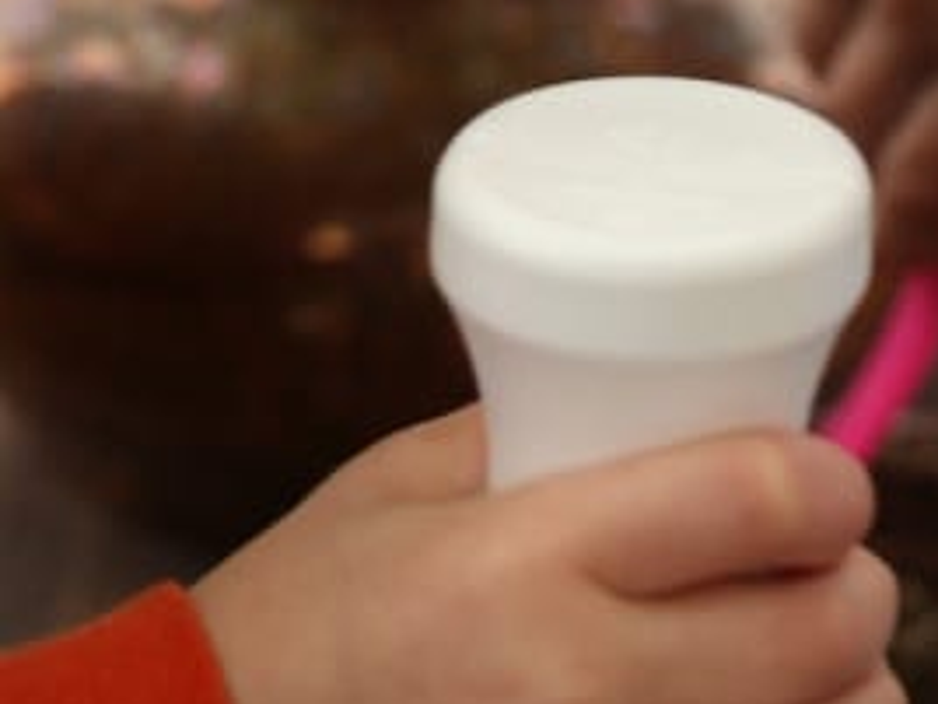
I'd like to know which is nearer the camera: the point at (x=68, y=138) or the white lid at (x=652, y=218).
The white lid at (x=652, y=218)

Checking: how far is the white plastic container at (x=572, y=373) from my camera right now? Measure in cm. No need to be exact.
61 centimeters

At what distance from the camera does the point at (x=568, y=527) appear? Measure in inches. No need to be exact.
25 inches

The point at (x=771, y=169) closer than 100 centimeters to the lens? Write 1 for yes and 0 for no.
1

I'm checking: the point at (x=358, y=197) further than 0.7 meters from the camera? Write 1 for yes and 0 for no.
1

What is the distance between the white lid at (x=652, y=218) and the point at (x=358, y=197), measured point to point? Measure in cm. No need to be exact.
36 centimeters

